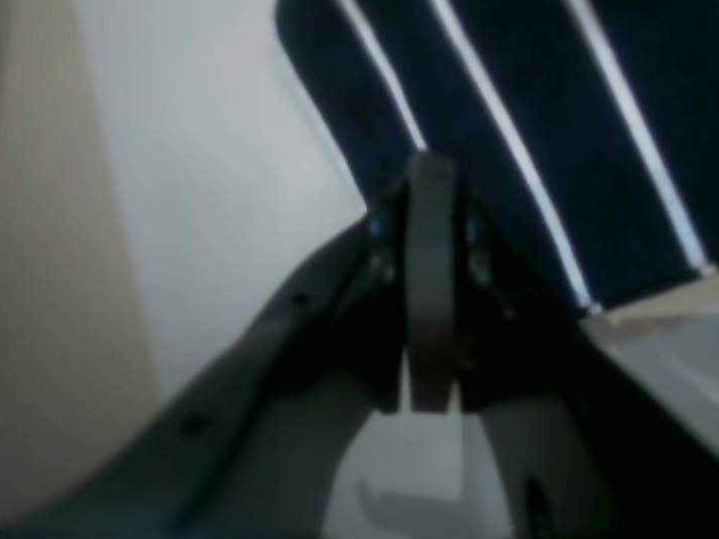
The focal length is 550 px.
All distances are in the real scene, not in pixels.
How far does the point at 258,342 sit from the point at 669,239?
0.087 meters

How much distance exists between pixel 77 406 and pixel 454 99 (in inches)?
12.06

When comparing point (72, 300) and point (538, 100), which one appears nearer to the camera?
point (538, 100)

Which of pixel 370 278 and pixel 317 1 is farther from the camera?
pixel 317 1

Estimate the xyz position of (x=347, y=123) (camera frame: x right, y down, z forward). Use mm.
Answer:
(-3, -44, 164)

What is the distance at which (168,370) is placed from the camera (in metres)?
0.277

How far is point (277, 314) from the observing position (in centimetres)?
8.3

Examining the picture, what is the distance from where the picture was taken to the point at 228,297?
0.230 meters

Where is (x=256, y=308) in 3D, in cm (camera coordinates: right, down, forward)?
(-3.8, 1.5, 21.8)

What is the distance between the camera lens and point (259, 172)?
19.7 centimetres

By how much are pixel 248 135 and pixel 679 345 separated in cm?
15.0

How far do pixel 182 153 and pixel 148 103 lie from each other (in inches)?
1.10

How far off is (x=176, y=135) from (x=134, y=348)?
0.120 meters

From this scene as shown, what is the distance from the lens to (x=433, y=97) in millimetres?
141

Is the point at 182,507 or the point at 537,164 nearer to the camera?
the point at 182,507

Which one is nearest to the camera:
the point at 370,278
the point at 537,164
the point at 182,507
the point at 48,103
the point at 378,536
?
the point at 182,507

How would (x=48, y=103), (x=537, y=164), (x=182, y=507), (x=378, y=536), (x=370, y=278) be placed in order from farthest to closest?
(x=48, y=103), (x=378, y=536), (x=537, y=164), (x=370, y=278), (x=182, y=507)

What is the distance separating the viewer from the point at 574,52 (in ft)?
0.374

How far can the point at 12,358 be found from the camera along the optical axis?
15.29 inches

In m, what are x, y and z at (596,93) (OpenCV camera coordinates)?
(0.051, -0.038, 0.113)

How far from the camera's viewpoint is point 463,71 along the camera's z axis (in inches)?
5.26

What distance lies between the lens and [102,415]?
0.332 m

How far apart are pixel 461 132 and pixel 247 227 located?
9.9 centimetres
